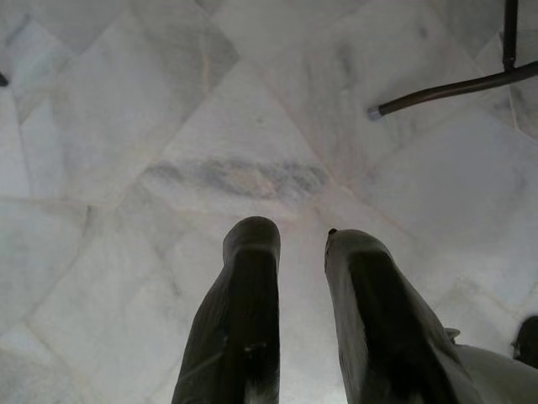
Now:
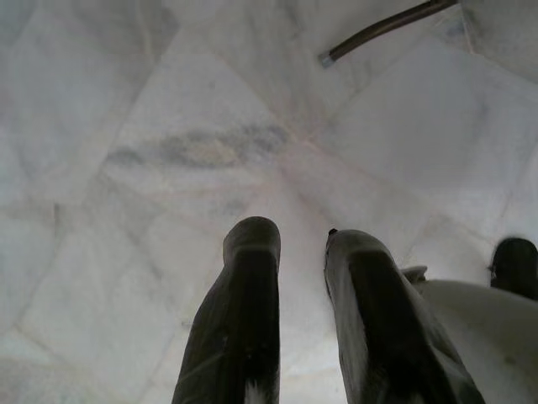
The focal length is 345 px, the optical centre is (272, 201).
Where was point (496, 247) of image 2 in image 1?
[522, 323]
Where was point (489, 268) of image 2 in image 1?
[513, 344]
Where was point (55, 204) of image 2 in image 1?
[89, 206]
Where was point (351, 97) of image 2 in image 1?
[394, 151]
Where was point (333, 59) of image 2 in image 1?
[381, 114]
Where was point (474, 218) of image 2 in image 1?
[501, 289]
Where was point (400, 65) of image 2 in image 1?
[445, 129]
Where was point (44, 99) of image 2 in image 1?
[98, 105]
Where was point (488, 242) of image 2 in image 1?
[514, 317]
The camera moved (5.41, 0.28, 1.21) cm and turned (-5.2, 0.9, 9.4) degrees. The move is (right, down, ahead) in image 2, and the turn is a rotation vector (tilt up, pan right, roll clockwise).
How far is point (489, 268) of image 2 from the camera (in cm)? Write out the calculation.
Match in image 1: (513, 344)
Lens distortion: small
Corrected for the turn = (513, 344) rotated by (5.2, -0.9, -9.4) degrees = (515, 269)
Disparity in x = 515 − 489 = 26 px
Pixels from centre = 515 − 272 = 243 px
Depth = (focal length × move right − pixels from centre × move ahead) / disparity = (345 × 5.41 − 243 × 1.21) / 26 = (1866.45 − 294.03) / 26 = 1572.42 / 26 = 60.5 cm
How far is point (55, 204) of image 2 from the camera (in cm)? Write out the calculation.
Match in image 1: (89, 206)
Lens distortion: small
Corrected for the turn = (89, 206) rotated by (5.2, -0.9, -9.4) degrees = (83, 205)
Disparity in x = 83 − 55 = 28 px
Pixels from centre = 83 − 272 = -189 px
Depth = (focal length × move right − pixels from centre × move ahead) / disparity = (345 × 5.41 − (-189) × 1.21) / 28 = (1866.45 − (-228.69)) / 28 = 2095.14 / 28 = 74.8 cm
